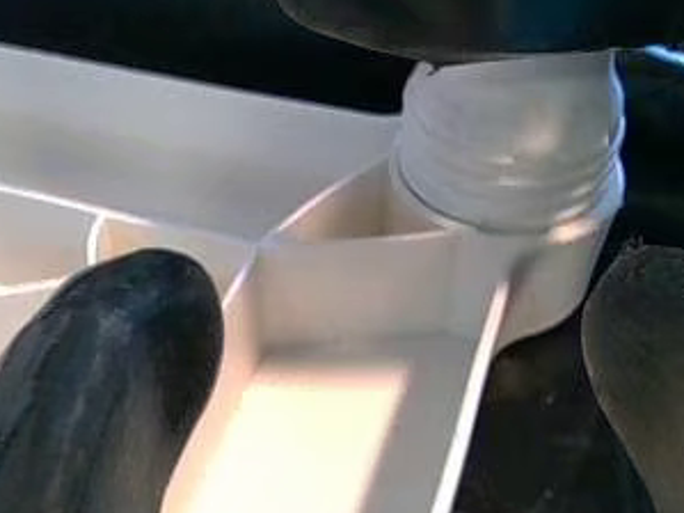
> Distance of the point at (410, 152) from camera < 54 centimetres?
Yes.
> Estimate how far from the lens the point at (5, 438) is.
Roughly 6.4 centimetres.
> Now determine: the point at (152, 415) or the point at (40, 92), which is farther from the camera?
The point at (40, 92).
> Which lies at the greater depth: the point at (175, 269) or the point at (529, 179)?
The point at (529, 179).
